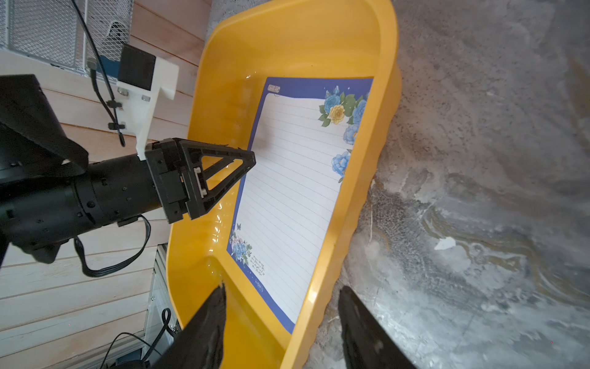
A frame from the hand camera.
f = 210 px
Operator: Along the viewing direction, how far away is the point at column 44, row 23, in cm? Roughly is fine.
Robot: 28 cm
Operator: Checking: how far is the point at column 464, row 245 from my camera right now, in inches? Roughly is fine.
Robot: 5 in
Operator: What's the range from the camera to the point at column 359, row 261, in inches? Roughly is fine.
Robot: 7 in
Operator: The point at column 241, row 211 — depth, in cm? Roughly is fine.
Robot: 29 cm
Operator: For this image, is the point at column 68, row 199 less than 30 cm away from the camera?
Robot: yes
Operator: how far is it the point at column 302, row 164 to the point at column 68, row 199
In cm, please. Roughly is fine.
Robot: 20 cm
